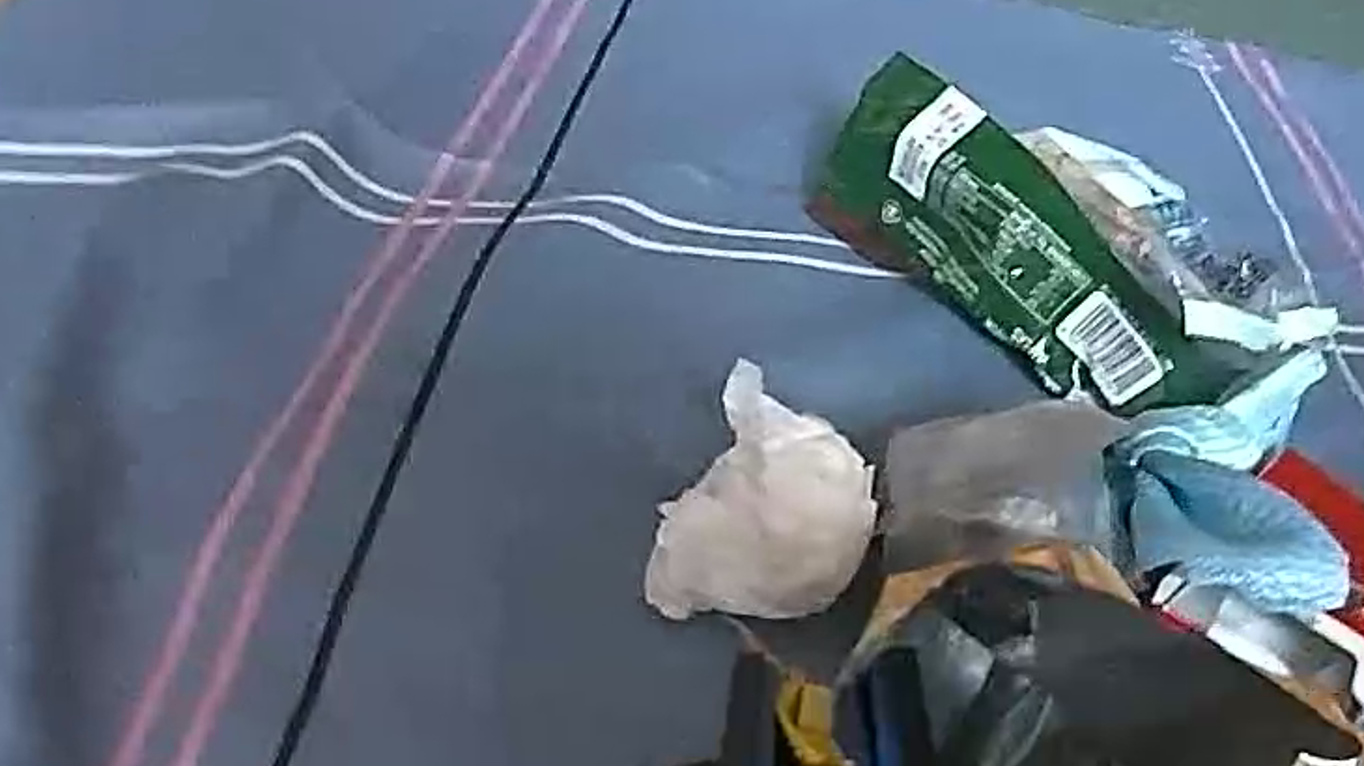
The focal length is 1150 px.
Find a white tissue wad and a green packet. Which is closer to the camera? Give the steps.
White tissue wad: pixel (772, 535), depth ≈ 24.7 cm
Green packet: pixel (929, 189), depth ≈ 34.0 cm
Depths: 24.7 < 34.0
Closer: white tissue wad
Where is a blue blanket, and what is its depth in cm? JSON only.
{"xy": [109, 552], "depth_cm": 23.4}
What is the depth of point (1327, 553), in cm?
22.9
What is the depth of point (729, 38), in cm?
48.6
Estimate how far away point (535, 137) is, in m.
0.402
